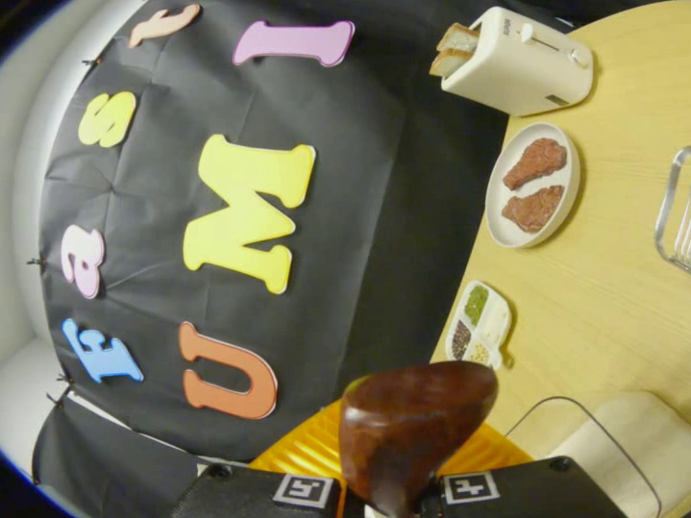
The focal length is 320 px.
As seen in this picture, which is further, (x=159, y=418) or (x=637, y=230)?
(x=159, y=418)

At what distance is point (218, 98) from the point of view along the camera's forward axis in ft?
2.152

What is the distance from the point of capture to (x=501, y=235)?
426mm

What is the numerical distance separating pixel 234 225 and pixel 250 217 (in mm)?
44

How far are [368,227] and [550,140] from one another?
41.4 cm

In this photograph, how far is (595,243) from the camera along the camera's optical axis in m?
0.249

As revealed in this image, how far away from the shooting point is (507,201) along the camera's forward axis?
440mm

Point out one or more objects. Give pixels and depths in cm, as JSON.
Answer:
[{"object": "spoon", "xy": [414, 440], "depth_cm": 5.6}]

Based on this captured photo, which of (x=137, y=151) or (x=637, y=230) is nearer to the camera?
(x=637, y=230)

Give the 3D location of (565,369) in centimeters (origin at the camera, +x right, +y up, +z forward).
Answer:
(22.7, -13.2, 24.7)

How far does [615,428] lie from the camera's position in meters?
0.146

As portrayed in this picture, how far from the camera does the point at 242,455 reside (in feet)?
2.305

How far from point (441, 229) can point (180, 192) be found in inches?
25.59

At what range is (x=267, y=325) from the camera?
0.707 metres

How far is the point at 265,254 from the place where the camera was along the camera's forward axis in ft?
2.280

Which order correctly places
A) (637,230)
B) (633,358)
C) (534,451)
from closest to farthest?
(633,358) → (637,230) → (534,451)

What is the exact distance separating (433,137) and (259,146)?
0.394 meters

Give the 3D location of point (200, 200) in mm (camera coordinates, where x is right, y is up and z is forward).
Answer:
(-365, 165, 706)
